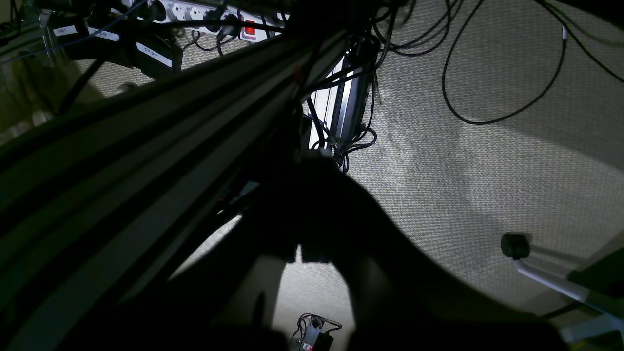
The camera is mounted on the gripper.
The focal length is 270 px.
depth of the surface at (439, 296): 51mm
